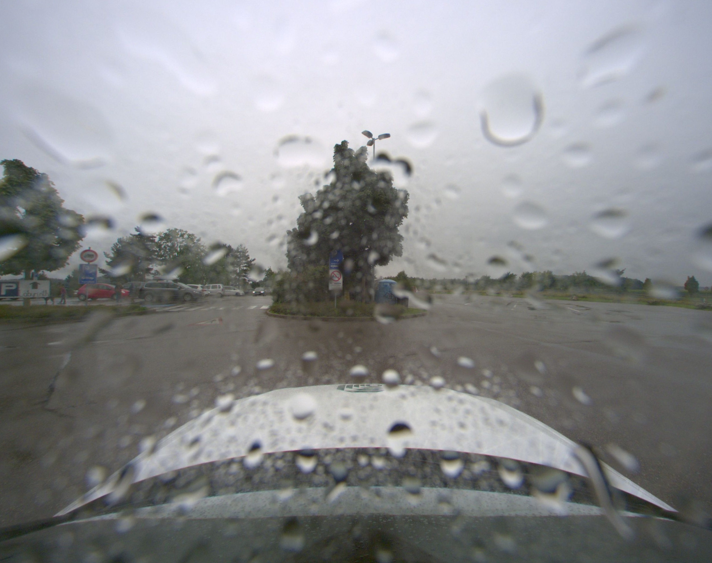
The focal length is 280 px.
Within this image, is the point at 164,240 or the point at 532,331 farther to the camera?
the point at 164,240

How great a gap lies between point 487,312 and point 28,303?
21820mm

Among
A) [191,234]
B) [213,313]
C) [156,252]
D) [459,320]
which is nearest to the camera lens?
[459,320]

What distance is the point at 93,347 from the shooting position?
661 centimetres

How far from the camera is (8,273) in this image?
38.7ft

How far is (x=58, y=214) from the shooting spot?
1187 cm

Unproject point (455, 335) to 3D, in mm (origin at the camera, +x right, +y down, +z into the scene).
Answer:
(2778, 1496, 7766)

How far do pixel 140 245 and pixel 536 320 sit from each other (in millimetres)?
65687

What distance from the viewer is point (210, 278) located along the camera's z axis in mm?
49385

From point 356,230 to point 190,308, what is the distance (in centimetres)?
1776

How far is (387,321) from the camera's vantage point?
11.0 m

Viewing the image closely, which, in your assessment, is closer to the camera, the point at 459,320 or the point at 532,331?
the point at 532,331

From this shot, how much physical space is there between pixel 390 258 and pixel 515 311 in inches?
334

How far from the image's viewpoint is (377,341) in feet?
23.4

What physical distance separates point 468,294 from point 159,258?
6669 cm

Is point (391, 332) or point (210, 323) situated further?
point (210, 323)

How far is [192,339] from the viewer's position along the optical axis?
761 centimetres

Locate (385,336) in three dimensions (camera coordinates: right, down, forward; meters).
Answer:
(0.82, 1.49, 7.66)

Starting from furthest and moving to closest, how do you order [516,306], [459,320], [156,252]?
[156,252] > [516,306] > [459,320]

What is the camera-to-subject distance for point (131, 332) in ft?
27.9

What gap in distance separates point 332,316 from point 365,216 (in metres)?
4.24

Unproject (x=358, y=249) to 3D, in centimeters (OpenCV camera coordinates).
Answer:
(12, -136, 1198)

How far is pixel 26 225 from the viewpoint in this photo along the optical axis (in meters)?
11.0
